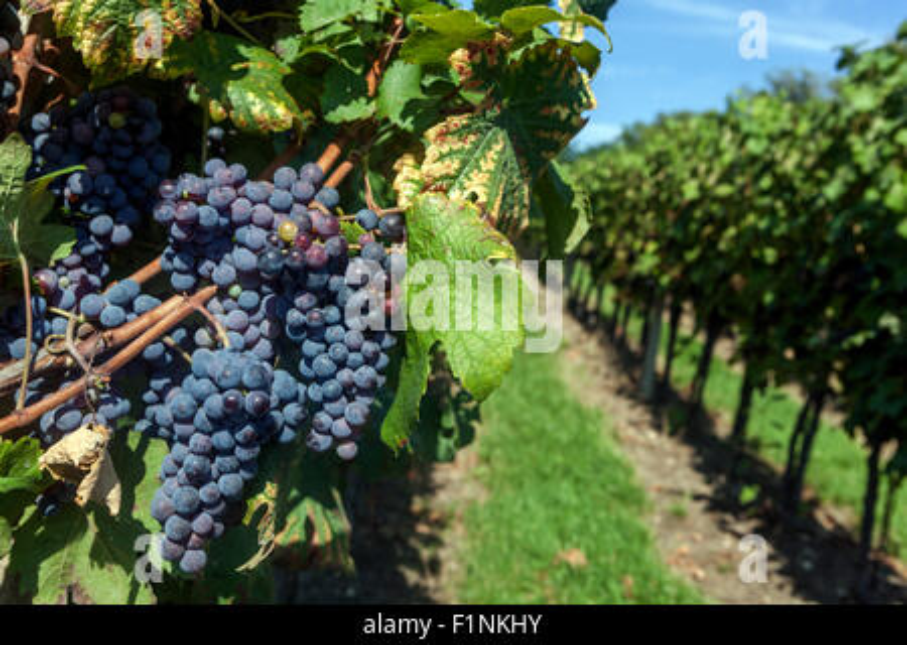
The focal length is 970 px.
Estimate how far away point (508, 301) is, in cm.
45.7
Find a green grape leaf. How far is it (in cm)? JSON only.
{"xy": [464, 291], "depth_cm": 46.6}
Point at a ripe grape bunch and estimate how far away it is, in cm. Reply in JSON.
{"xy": [258, 329], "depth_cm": 48.4}
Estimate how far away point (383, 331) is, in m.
0.48
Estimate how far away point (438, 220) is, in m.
0.47
